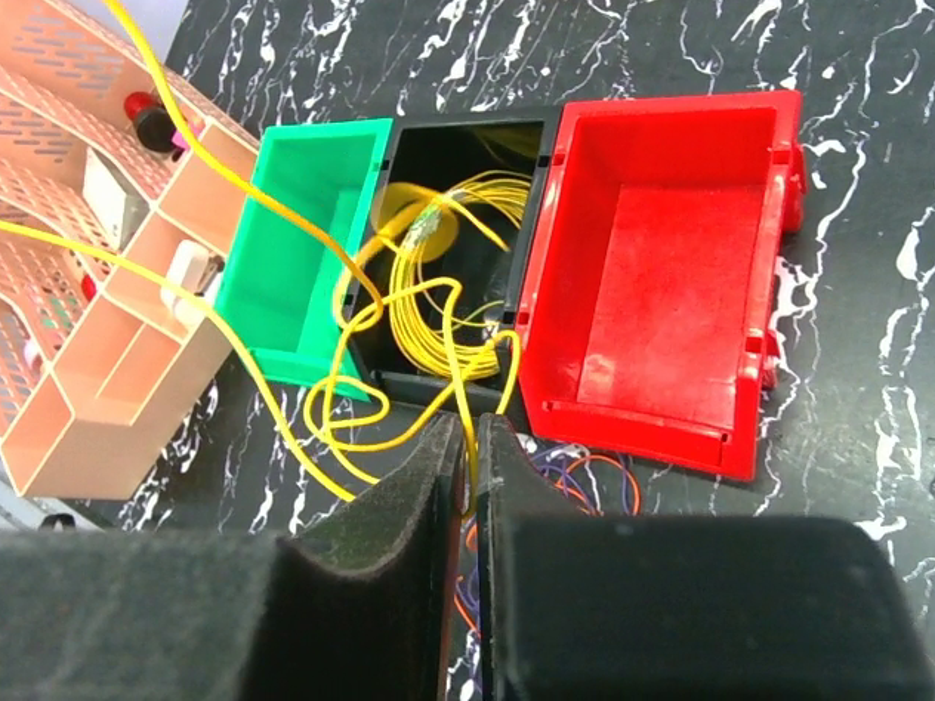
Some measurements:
Q1. Sanity check: how long is the red plastic bin at (678,175) really? Reply in plain English.
A1. The estimated length of the red plastic bin at (678,175) is 0.181 metres.

Q2. The red plastic bin at (678,175): how wide? Reply in plain English.
A2. The red plastic bin at (678,175) is roughly 0.119 metres across.

Q3. Give the depth of the red plastic bin at (678,175) relative to the camera. Reply in plain English.
A3. The camera is separated from the red plastic bin at (678,175) by 0.376 metres.

